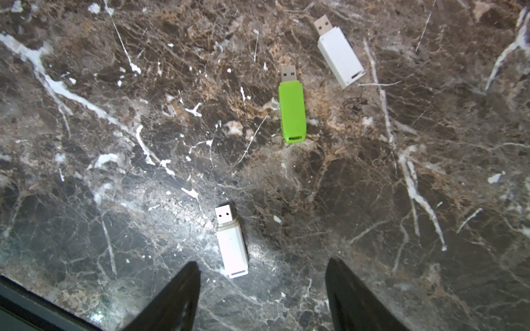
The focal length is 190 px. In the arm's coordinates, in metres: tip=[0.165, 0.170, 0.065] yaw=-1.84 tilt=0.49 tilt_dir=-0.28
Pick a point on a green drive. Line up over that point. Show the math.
Green drive: pixel (291, 110)
Where the gripper would land: (264, 232)
Gap right in the picture ≈ 0.021 m
Gap up in the picture ≈ 0.091 m
Picture right, in the arm's axes = (cos(yaw), sin(yaw)) = (cos(-1.84), sin(-1.84)) = (-0.266, -0.964)
Picture up, in the arm's axes = (-sin(yaw), cos(yaw)) = (0.964, -0.266)
Move = gap right × picture right + gap up × picture up = 0.021 × (-0.266, -0.964) + 0.091 × (0.964, -0.266) = (0.082, -0.044) m
New position = tip + move = (0.165, 0.170) + (0.082, -0.044) = (0.247, 0.126) m
Distance to move = √(0.082² + (-0.044)²) = 0.093 m
Already lined up (within 0.02 m)? 0.093 ≥ 0.02, so no
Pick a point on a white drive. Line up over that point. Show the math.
White drive: pixel (338, 52)
Where the gripper would land: (264, 232)
Gap right in the picture ≈ 0.057 m
Gap up in the picture ≈ 0.133 m
Picture right, in the arm's axes = (cos(yaw), sin(yaw)) = (cos(-1.84), sin(-1.84)) = (-0.266, -0.964)
Picture up, in the arm's axes = (-sin(yaw), cos(yaw)) = (0.964, -0.266)
Move = gap right × picture right + gap up × picture up = 0.057 × (-0.266, -0.964) + 0.133 × (0.964, -0.266) = (0.113, -0.090) m
New position = tip + move = (0.165, 0.170) + (0.113, -0.090) = (0.278, 0.080) m
Distance to move = √(0.113² + (-0.090)²) = 0.144 m
Already lined up (within 0.02 m)? 0.144 ≥ 0.02, so no
